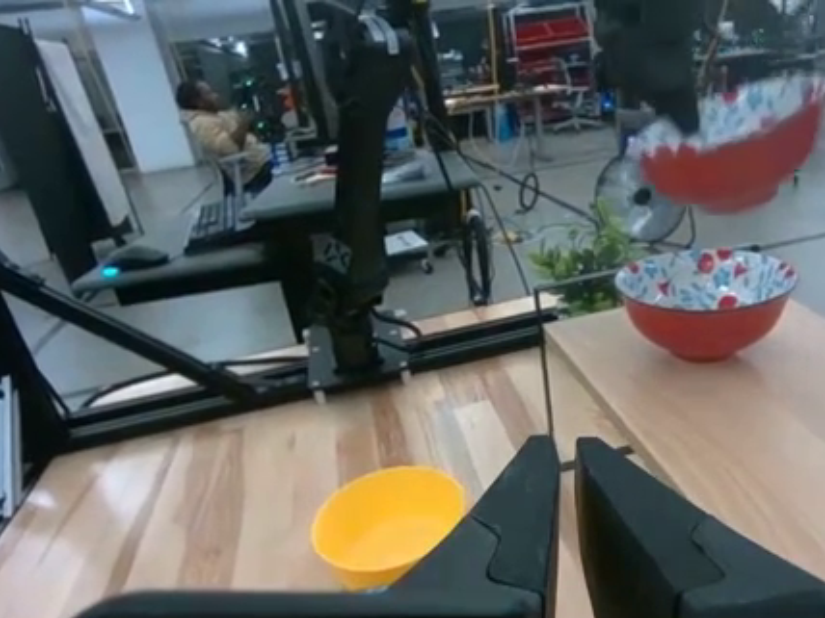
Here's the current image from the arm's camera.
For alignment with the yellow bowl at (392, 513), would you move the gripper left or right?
Left!
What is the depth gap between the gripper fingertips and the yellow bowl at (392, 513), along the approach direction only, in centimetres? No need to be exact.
34 centimetres or so.
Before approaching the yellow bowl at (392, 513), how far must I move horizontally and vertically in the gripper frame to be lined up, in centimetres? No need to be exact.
Move the gripper 10 centimetres left and 25 centimetres down.
